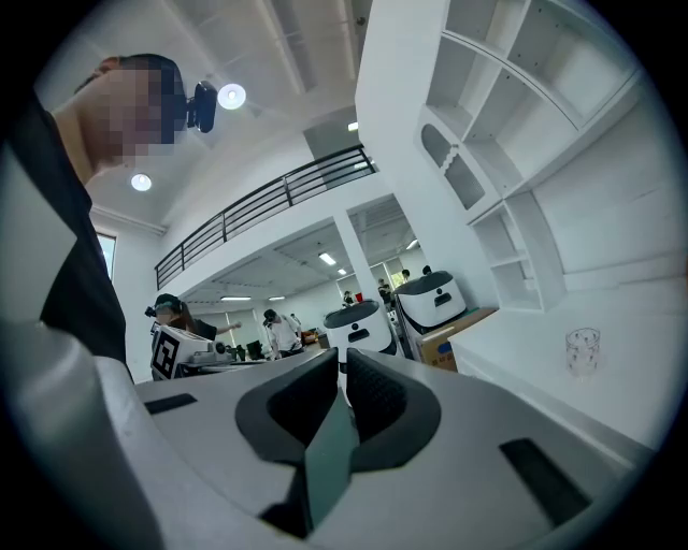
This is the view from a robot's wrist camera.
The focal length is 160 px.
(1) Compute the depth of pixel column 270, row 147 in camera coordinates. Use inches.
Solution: 116.7 in
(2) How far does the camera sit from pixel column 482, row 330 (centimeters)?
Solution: 60.6 cm
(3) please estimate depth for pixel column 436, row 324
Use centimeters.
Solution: 118.6 cm
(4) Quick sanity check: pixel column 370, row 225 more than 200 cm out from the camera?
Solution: Yes
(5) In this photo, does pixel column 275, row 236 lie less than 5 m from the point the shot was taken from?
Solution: Yes
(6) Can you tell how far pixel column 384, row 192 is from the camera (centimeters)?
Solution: 226.1 cm
